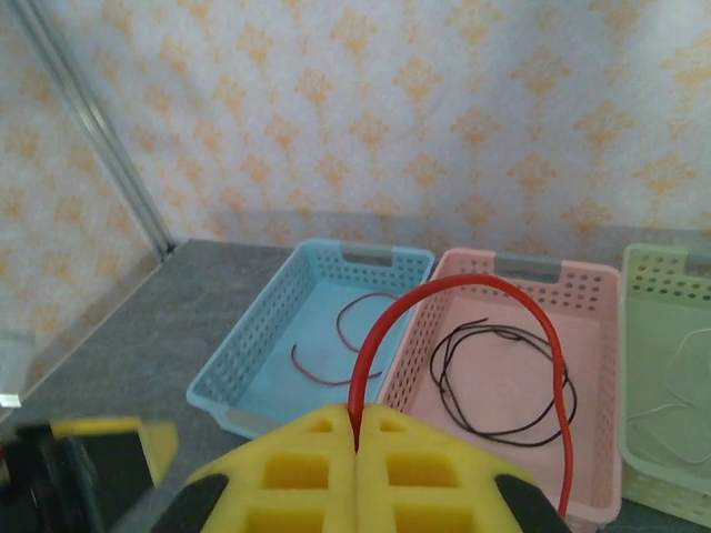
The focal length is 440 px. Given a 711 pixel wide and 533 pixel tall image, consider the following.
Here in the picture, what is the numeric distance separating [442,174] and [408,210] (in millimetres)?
83

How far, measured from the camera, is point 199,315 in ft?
2.304

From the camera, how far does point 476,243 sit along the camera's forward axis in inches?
25.76

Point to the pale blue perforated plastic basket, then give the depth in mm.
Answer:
[247,334], 556 mm

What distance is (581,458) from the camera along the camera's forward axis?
1.393 feet

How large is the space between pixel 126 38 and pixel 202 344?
18.61 inches

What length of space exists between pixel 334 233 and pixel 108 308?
1.542ft

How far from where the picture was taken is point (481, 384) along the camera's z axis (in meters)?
0.507

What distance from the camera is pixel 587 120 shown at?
0.492 meters

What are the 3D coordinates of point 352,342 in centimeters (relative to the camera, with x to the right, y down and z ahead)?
(-1.0, 10.9, 59.4)

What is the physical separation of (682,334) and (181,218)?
33.07 inches

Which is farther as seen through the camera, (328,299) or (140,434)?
(328,299)

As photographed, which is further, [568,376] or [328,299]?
[328,299]

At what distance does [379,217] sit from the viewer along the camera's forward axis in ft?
2.256

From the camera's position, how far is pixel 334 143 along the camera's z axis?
63.2 cm

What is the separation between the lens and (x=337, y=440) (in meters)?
0.073

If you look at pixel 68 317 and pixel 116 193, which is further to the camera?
pixel 116 193

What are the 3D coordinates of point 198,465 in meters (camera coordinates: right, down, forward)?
(-0.187, 0.234, 0.497)
